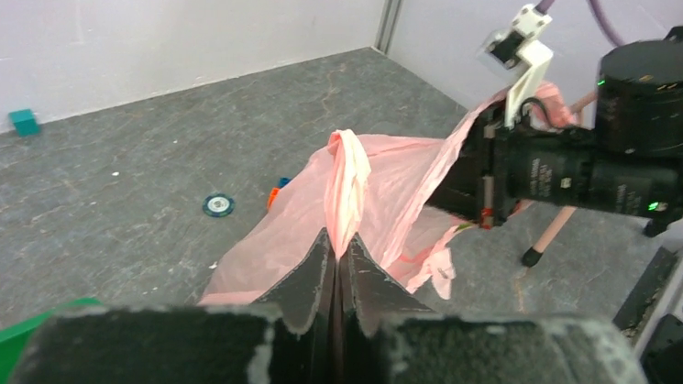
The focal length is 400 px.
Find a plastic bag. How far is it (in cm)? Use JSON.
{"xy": [366, 181], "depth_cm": 13.3}
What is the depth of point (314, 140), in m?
0.658
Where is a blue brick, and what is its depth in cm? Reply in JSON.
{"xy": [23, 121], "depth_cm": 53.6}
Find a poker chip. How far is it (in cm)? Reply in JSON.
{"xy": [217, 203], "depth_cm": 52.2}
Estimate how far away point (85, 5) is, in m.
0.522
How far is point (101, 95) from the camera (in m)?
0.608
